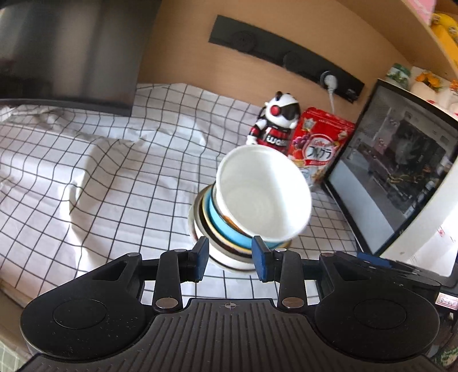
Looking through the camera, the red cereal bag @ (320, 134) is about 55.7 centimetres away.
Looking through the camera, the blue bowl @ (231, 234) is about 28.6 centimetres away.
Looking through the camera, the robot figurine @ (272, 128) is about 53.1 centimetres away.
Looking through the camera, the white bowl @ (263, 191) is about 34.0 centimetres away.
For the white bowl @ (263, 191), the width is 15.0 centimetres.
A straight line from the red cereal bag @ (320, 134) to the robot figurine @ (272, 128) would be 14.9 centimetres long.
